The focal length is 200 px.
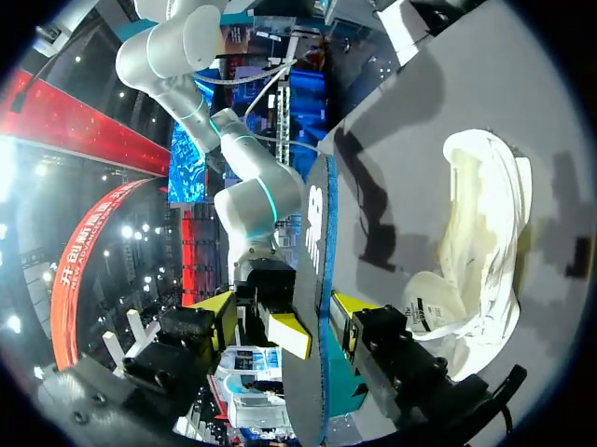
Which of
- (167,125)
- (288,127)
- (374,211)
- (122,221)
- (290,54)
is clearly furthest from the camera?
(167,125)

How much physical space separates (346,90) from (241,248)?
8.340 feet

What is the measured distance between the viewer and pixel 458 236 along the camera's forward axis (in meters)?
0.147

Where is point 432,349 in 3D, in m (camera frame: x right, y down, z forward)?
(0.238, 0.215, 0.218)

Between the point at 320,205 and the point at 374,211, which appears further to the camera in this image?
the point at 374,211

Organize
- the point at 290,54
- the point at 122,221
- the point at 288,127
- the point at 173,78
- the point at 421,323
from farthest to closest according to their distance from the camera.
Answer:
1. the point at 122,221
2. the point at 290,54
3. the point at 288,127
4. the point at 173,78
5. the point at 421,323

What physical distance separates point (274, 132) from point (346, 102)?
99.7 cm

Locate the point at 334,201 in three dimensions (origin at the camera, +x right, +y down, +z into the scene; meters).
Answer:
(0.023, -0.012, 0.105)

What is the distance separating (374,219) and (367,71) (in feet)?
6.566

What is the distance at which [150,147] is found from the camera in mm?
3511

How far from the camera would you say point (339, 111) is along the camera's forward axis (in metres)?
2.302

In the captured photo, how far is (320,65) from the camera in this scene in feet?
8.561

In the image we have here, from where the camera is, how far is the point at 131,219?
142.11 inches

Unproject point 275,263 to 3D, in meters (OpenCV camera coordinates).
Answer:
(-0.023, 0.054, 0.265)

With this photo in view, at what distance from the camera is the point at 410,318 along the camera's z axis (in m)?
0.119

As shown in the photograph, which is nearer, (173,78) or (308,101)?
(173,78)

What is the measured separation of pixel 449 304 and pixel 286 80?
2.994 m

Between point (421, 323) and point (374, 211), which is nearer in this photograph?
point (421, 323)

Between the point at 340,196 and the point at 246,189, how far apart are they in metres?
0.397

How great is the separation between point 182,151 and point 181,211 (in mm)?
3410

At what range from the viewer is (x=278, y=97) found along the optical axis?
2228mm

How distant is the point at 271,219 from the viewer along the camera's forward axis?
1.205 ft

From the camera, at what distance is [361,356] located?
66 mm
